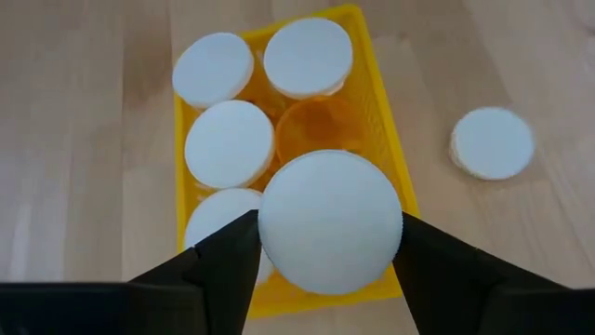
- Distance between pixel (x=349, y=42) and pixel (x=438, y=257) please
Report lengths in inches. A rough figure will do. Tell me briefly.
- As the crow flies, pixel (x=349, y=42) to pixel (x=438, y=257) is 4 inches.
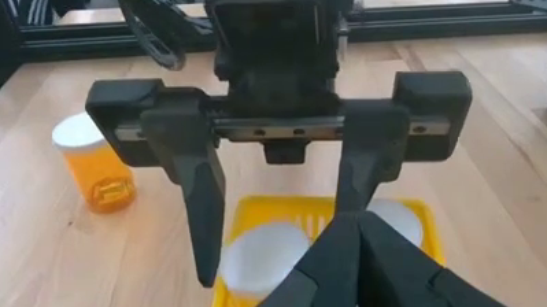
- Distance between pixel (x=119, y=113) and pixel (x=103, y=47) please
Report lengths in inches. A rough figure will do. Tell me briefly.
- As the crow flies, pixel (x=119, y=113) to pixel (x=103, y=47) is 16 inches.
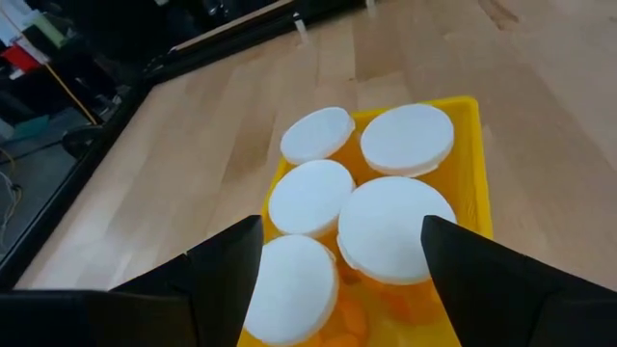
- Distance between pixel (x=29, y=183) and pixel (x=528, y=268) please
Report lengths in inches. A rough figure will do. Tell me briefly.
- As the crow flies, pixel (x=29, y=183) to pixel (x=528, y=268) is 142 inches.
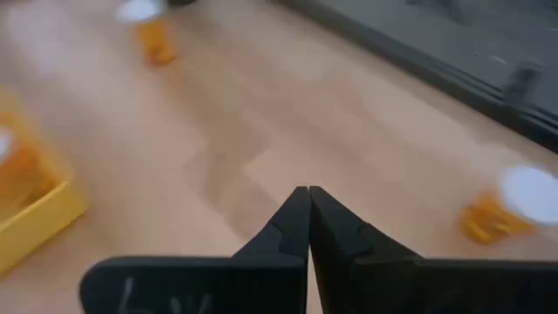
- Distance between pixel (x=189, y=77) and pixel (x=275, y=17) please
Report lengths in inches. A rough figure will do. Tell me briefly.
- As the crow flies, pixel (x=189, y=77) to pixel (x=275, y=17) is 7 inches.
